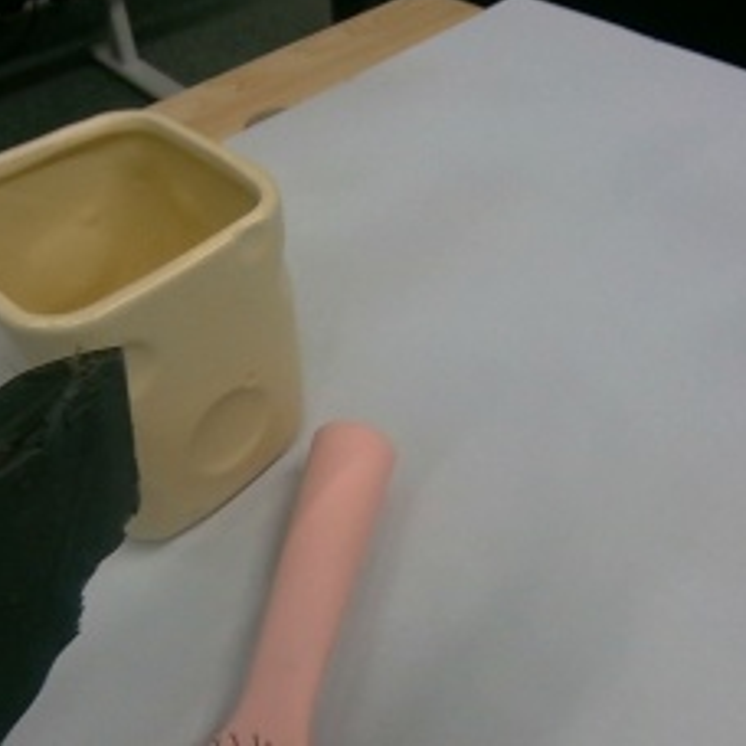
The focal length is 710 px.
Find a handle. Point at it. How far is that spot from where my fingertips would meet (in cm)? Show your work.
Where the fingertips would meet: at (466, 401), depth ≈ 11.4 cm
Handle: at (319, 567), depth ≈ 21.5 cm
Forward = object depth − fingertip depth = 21.5 − 11.4 = 10.1 cm
Right of the fingertips ≈ -3.6 cm
Down from the fingertips ≈ 5.7 cm
Distance = √(forward² + right² + down²) = √(10.1² + (-3.6)² + 5.7²) = 12.1 cm
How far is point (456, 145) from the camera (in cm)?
42.0
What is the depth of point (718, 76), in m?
0.491
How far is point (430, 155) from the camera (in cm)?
41.2
